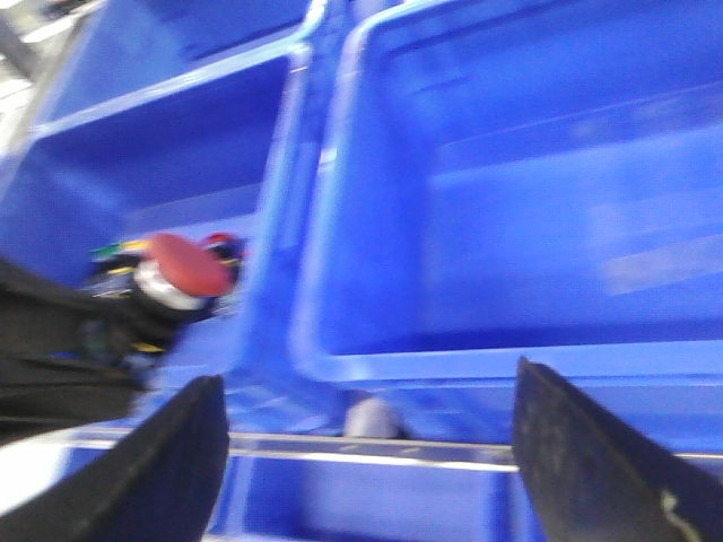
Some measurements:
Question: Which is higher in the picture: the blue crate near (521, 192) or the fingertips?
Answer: The blue crate near (521, 192) is higher in the picture.

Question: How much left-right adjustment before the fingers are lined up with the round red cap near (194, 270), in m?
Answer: Looks like 0.071 m left.

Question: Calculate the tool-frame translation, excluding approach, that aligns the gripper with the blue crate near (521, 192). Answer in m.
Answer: The gripper should go 0.144 m right and 0.052 m down.

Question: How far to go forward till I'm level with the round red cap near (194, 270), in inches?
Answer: 4.5 in from the fingertips.

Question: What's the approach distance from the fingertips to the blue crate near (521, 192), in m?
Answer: Something like 0.403 m.

